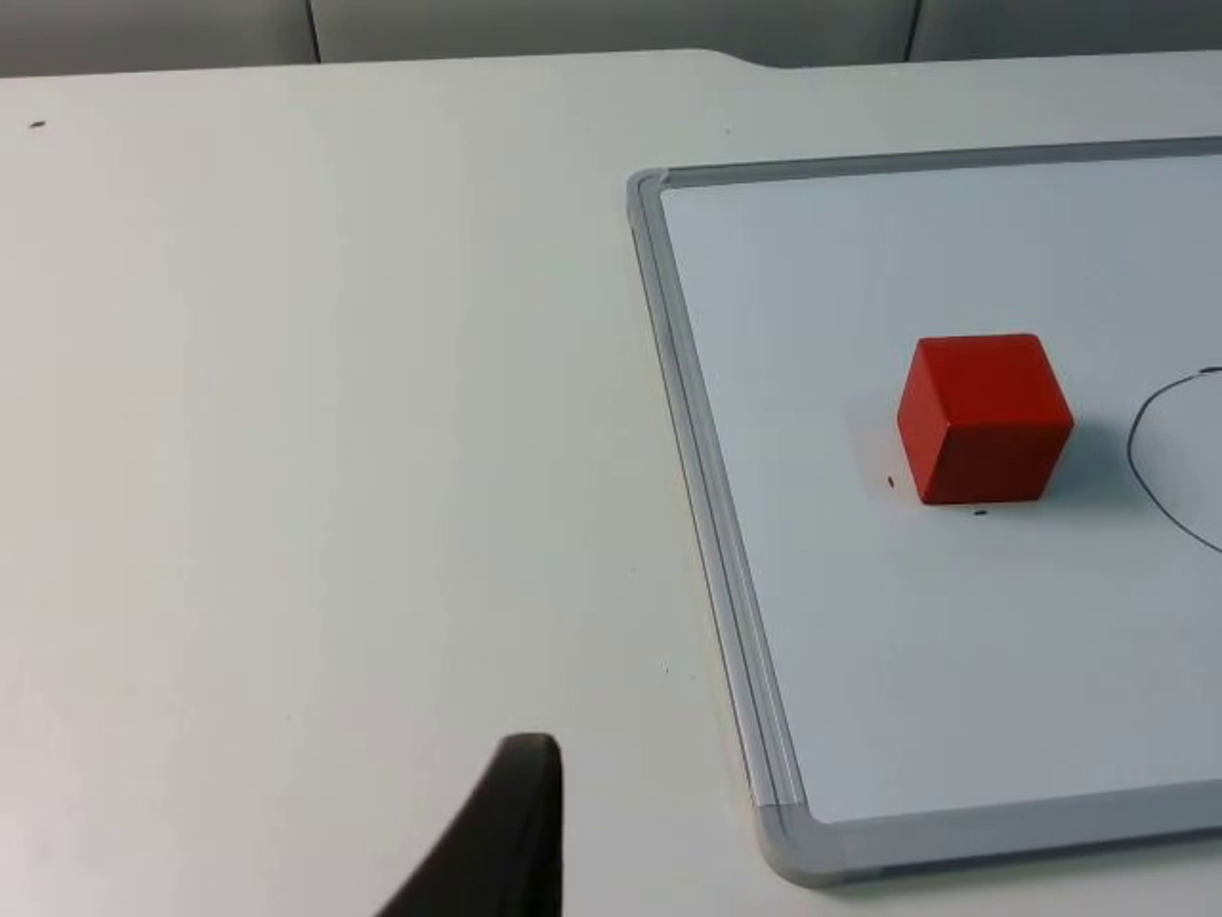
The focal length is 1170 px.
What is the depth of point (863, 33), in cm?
78.6
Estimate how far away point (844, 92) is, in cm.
70.7
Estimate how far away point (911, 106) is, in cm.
69.6
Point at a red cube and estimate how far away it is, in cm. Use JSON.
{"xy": [986, 417], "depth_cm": 44.7}
